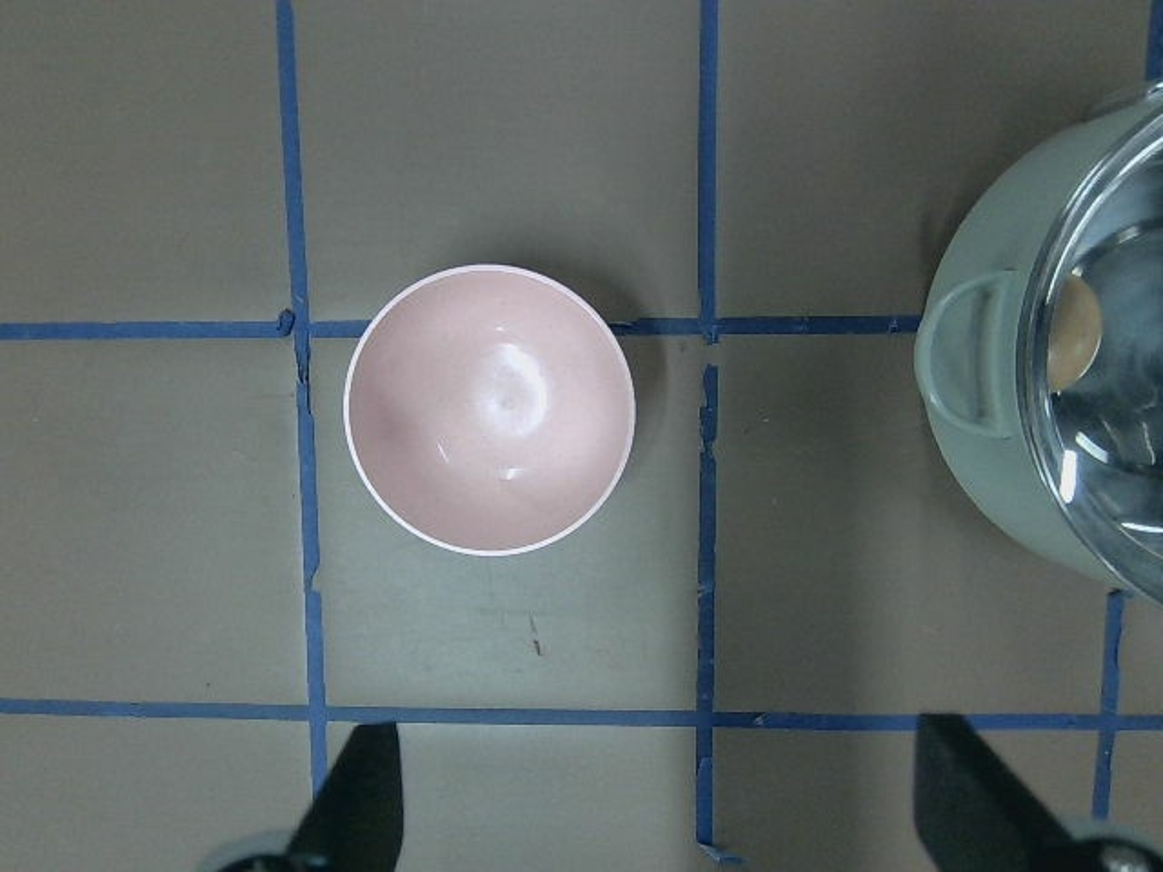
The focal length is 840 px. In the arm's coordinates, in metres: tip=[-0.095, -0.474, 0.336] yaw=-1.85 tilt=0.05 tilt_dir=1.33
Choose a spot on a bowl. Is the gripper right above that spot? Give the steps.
Bowl: at (491, 389)
Going straight down, the gripper lands at: (637, 473)
Gap right in the picture ≈ -0.084 m
Gap up in the picture ≈ 0.051 m
Picture right, in the arm's axes = (cos(yaw), sin(yaw)) = (cos(-1.85), sin(-1.85)) = (-0.276, -0.961)
Picture up, in the arm's axes = (-sin(yaw), cos(yaw)) = (0.961, -0.276)
Move = gap right * picture right + gap up * picture up = -0.084 * (-0.276, -0.961) + 0.051 * (0.961, -0.276) = (0.072, 0.067) m
New position = tip + move = (-0.095, -0.474) + (0.072, 0.067) = (-0.023, -0.407) m
Distance to move = sqrt(0.072^2 + 0.067^2) = 0.098 m
Lined up (within 0.02 m)? 0.098 >= 0.02, so no
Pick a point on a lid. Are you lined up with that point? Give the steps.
Lid: at (1093, 367)
Going straight down, the gripper lands at: (637, 473)
Gap right in the picture ≈ 0.239 m
Gap up in the picture ≈ 0.060 m
Picture right, in the arm's axes = (cos(yaw), sin(yaw)) = (cos(-1.85), sin(-1.85)) = (-0.276, -0.961)
Picture up, in the arm's axes = (-sin(yaw), cos(yaw)) = (0.961, -0.276)
Move = gap right * picture right + gap up * picture up = 0.239 * (-0.276, -0.961) + 0.060 * (0.961, -0.276) = (-0.008, -0.246) m
New position = tip + move = (-0.095, -0.474) + (-0.008, -0.246) = (-0.103, -0.720) m
Distance to move = sqrt((-0.008)^2 + (-0.246)^2) = 0.246 m
Lined up (within 0.02 m)? 0.246 >= 0.02, so no
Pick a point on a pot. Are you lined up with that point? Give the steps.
Pot: at (1040, 336)
Going straight down, the gripper lands at: (637, 473)
Gap right in the picture ≈ 0.168 m
Gap up in the picture ≈ 0.076 m
Picture right, in the arm's axes = (cos(yaw), sin(yaw)) = (cos(-1.85), sin(-1.85)) = (-0.276, -0.961)
Picture up, in the arm's axes = (-sin(yaw), cos(yaw)) = (0.961, -0.276)
Move = gap right * picture right + gap up * picture up = 0.168 * (-0.276, -0.961) + 0.076 * (0.961, -0.276) = (0.027, -0.182) m
New position = tip + move = (-0.095, -0.474) + (0.027, -0.182) = (-0.068, -0.656) m
Distance to move = sqrt(0.027^2 + (-0.182)^2) = 0.184 m
Lined up (within 0.02 m)? 0.184 >= 0.02, so no
